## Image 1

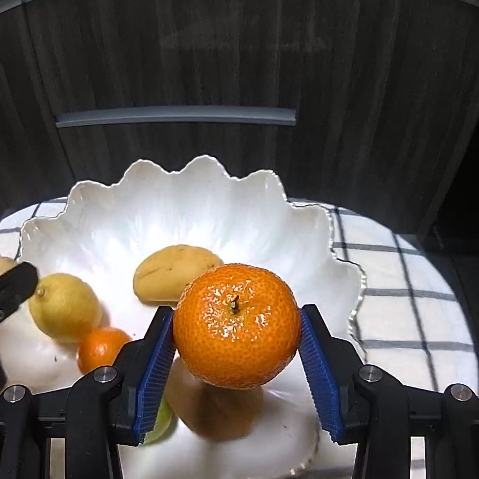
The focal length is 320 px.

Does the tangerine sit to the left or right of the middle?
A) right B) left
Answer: B
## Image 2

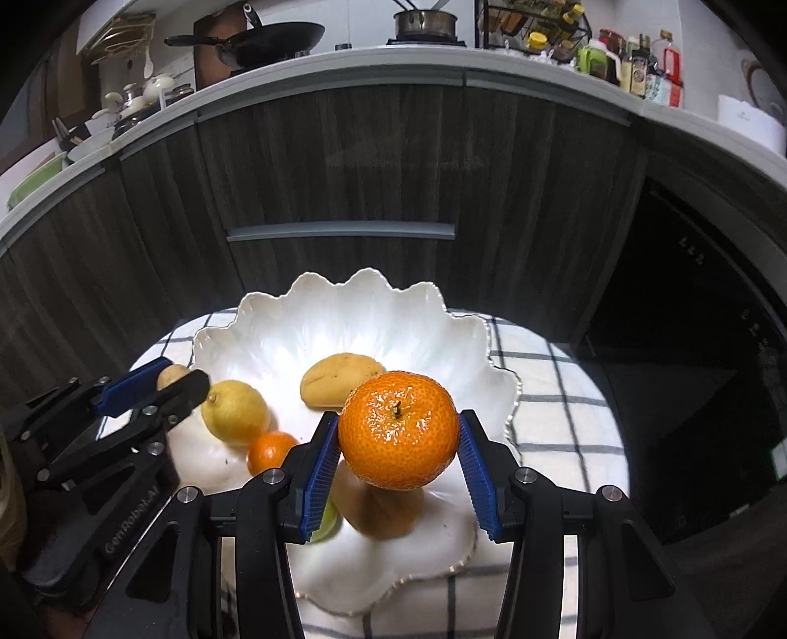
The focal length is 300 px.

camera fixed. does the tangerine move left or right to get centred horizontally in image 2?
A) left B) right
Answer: B
